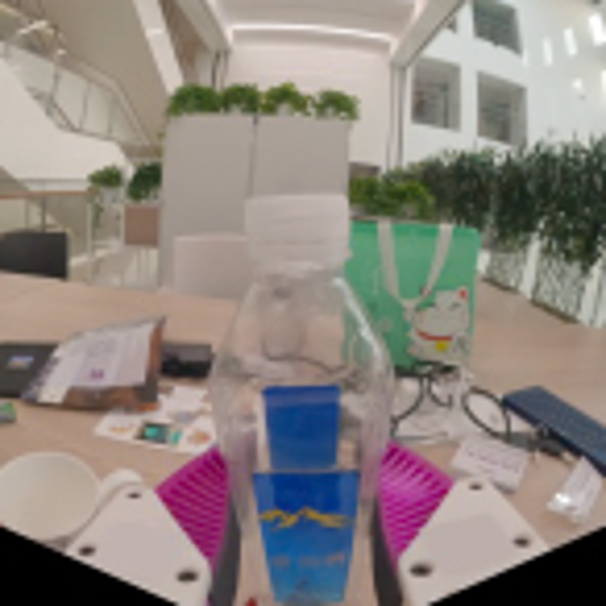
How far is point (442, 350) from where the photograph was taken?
1.943ft

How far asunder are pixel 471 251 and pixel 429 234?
0.082 metres

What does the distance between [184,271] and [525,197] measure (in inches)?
119.34

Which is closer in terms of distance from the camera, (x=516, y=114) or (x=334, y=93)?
(x=334, y=93)

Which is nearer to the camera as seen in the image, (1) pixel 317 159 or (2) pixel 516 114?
(1) pixel 317 159

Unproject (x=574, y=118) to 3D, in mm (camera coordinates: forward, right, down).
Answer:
(3830, 4258, -2846)

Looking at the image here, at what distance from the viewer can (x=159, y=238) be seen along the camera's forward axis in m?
2.867

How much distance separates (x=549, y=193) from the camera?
93.91 inches

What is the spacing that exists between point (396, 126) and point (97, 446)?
7289mm

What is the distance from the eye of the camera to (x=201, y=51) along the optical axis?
625.4cm

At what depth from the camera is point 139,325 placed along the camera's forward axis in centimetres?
58.3

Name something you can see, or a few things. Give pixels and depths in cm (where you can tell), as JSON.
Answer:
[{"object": "snack bag", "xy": [97, 363], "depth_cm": 48.8}, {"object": "green bag", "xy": [421, 267], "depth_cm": 57.9}, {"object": "desk", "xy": [545, 516], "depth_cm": 26.3}, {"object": "chair", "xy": [31, 251], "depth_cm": 131.2}, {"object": "clear plastic water bottle", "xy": [305, 392]}]

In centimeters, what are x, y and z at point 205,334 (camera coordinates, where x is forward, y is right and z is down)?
(71.6, -19.7, 6.4)

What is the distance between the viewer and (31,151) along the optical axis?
11.221ft

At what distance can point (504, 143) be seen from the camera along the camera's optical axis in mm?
5513

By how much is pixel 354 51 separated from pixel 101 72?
16.259 ft

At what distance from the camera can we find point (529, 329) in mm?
917

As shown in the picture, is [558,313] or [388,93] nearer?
[558,313]
